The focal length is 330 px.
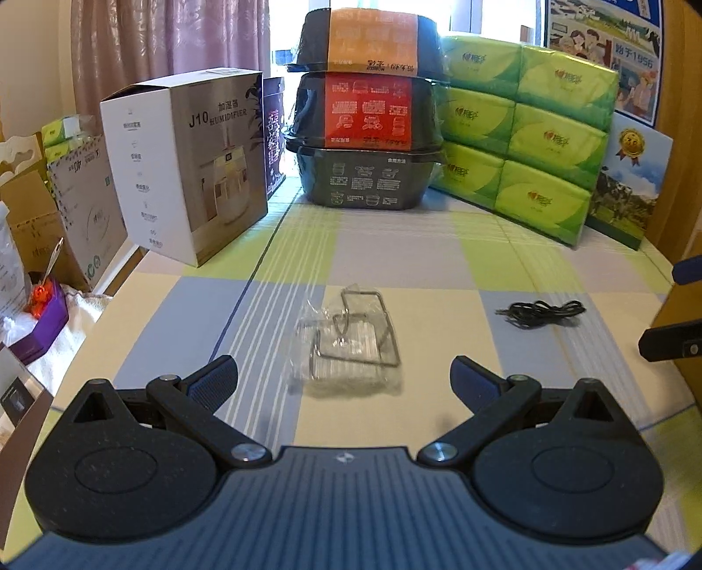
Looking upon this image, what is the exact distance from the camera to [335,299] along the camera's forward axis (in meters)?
0.28

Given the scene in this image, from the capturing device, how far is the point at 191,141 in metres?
0.25

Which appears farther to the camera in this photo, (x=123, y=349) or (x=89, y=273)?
(x=89, y=273)

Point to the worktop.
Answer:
(395, 245)

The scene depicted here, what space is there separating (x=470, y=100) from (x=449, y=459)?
45.6 centimetres

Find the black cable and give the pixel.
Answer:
(542, 311)

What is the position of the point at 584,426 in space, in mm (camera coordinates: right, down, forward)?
(58, 36, 57)

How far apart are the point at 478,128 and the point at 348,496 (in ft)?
1.51

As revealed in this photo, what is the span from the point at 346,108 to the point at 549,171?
0.27 metres

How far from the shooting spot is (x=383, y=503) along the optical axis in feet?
0.15

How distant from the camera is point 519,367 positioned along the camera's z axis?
223mm

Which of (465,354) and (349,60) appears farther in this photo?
(349,60)

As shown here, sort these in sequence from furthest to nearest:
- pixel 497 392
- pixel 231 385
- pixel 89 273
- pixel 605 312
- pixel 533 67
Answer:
pixel 89 273 → pixel 533 67 → pixel 605 312 → pixel 231 385 → pixel 497 392

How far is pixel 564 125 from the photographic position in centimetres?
30.6

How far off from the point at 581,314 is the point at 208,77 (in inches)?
16.95

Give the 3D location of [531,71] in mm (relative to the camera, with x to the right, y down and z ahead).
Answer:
(234, -261, 300)

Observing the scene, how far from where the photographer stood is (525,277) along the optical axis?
0.32 metres

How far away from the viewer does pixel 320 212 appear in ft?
1.36

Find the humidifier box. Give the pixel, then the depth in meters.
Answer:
(184,170), 0.252 meters

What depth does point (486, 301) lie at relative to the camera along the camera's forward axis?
0.938 ft
